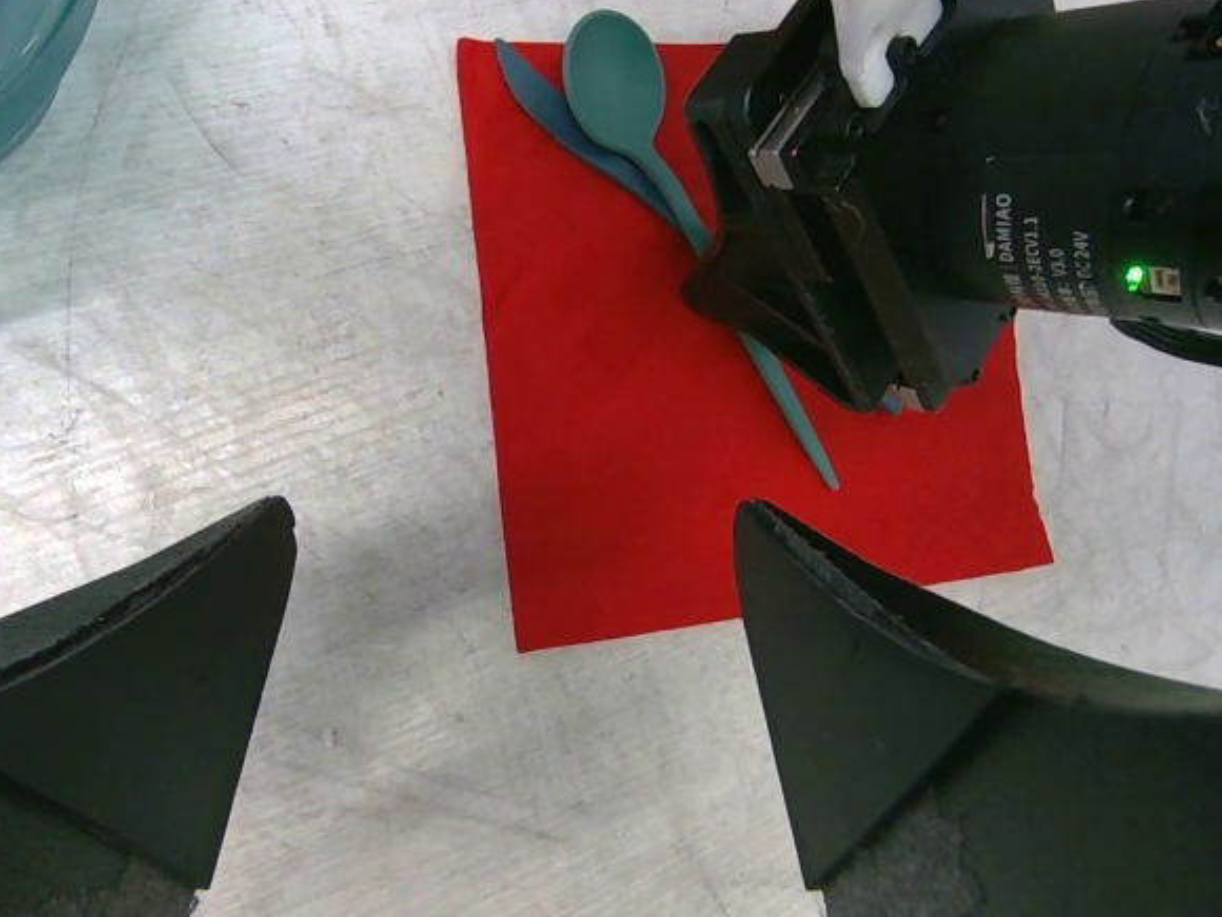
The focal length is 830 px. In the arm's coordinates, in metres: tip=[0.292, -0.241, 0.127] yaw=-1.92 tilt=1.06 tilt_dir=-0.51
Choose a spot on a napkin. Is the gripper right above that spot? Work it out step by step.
Napkin: pixel (635, 412)
Where the gripper would land: (433, 527)
Gap right in the image: about 0.065 m
Gap up in the image: about 0.038 m
Image right, in the arm's axes = (cos(yaw), sin(yaw)) = (cos(-1.92), sin(-1.92)) = (-0.342, -0.940)
Image up, in the arm's axes = (-sin(yaw), cos(yaw)) = (0.940, -0.342)
Move = gap right * image right + gap up * image up = 0.065 * (-0.342, -0.940) + 0.038 * (0.940, -0.342) = (0.013, -0.074) m
New position = tip + move = (0.292, -0.241) + (0.013, -0.074) = (0.305, -0.315) m
Distance to move = sqrt(0.013^2 + (-0.074)^2) = 0.075 m
Lined up (within 0.02 m)? 0.075 >= 0.02, so no
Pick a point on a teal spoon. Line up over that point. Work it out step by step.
Teal spoon: pixel (612, 64)
Where the gripper would land: (433, 527)
Gap right in the image: about 0.054 m
Gap up in the image: about 0.154 m
Image right, in the arm's axes = (cos(yaw), sin(yaw)) = (cos(-1.92), sin(-1.92)) = (-0.342, -0.940)
Image up, in the arm's axes = (-sin(yaw), cos(yaw)) = (0.940, -0.342)
Move = gap right * image right + gap up * image up = 0.054 * (-0.342, -0.940) + 0.154 * (0.940, -0.342) = (0.126, -0.103) m
New position = tip + move = (0.292, -0.241) + (0.126, -0.103) = (0.418, -0.344) m
Distance to move = sqrt(0.126^2 + (-0.103)^2) = 0.163 m
Already lined up (within 0.02 m)? 0.163 >= 0.02, so no
